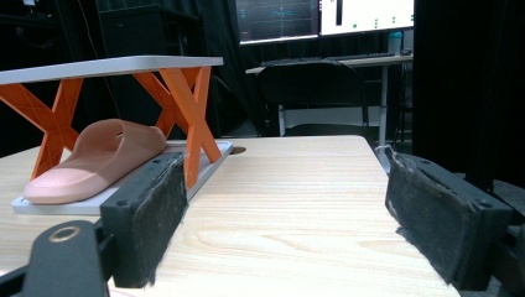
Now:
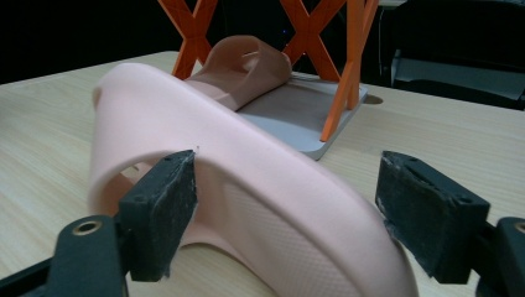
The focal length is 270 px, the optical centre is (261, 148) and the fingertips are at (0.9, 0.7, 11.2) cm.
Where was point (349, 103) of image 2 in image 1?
[210, 157]
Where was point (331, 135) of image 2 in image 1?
[191, 186]
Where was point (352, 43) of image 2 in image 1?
[187, 112]
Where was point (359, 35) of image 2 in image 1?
[193, 105]
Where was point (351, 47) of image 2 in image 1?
[188, 115]
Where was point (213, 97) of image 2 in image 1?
[73, 180]
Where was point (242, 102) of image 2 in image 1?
[112, 177]
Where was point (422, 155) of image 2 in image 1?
[272, 184]
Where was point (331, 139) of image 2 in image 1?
[192, 190]
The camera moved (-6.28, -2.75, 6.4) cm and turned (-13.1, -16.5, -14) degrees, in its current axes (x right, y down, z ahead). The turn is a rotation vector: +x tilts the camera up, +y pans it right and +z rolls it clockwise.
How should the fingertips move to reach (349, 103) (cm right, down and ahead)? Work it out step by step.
Same point in image 1: (210, 157)
Lens distortion: small
With the camera's turn undone = (210, 157) rotated by (13.1, 16.5, 14) degrees = (295, 92)
Shift in x = 295 - 349 = -54 px
Pixels from centre = 295 - 261 = 34 px
Depth = (focal length * move right - pixels from centre * move ahead) / shift = (270 * (-6.28) - 34 * 6.4) / (-54) = (-1695.6 - 217.6) / (-54) = -1913.2 / (-54) = 35.4 cm
Right of the camera = (x - centre x) * depth / focal length = (349 - 261) * 35.4 / 270 = 11.5 cm
Down from the camera = (y - centre y) * depth / focal length = (103 - 148) * 35.4 / 270 = -5.9 cm
Offset = (right, down, depth) - fingertips = (11.5, -5.9, 35.4) - (0.9, 0.7, 11.2) = (10.6, -6.6, 24.2) cm
Is that point where the fingertips would close? no
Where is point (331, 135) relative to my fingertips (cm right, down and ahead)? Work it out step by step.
Same point in image 1: (191, 186)
Lens distortion: small
With the camera's turn undone = (191, 186) rotated by (13.1, 16.5, 14) degrees = (271, 116)
Shift in x = 271 - 331 = -60 px
Pixels from centre = 271 - 261 = 10 px
Depth = (focal length * move right - pixels from centre * move ahead) / shift = (270 * (-6.28) - 10 * 6.4) / (-60) = (-1695.6 - 64) / (-60) = -1759.6 / (-60) = 29.3 cm
Right of the camera = (x - centre x) * depth / focal length = (331 - 261) * 29.3 / 270 = 7.6 cm
Down from the camera = (y - centre y) * depth / focal length = (135 - 148) * 29.3 / 270 = -1.4 cm
Offset = (right, down, depth) - fingertips = (7.6, -1.4, 29.3) - (0.9, 0.7, 11.2) = (6.7, -2.1, 18.1) cm
Is that point where the fingertips would close? no
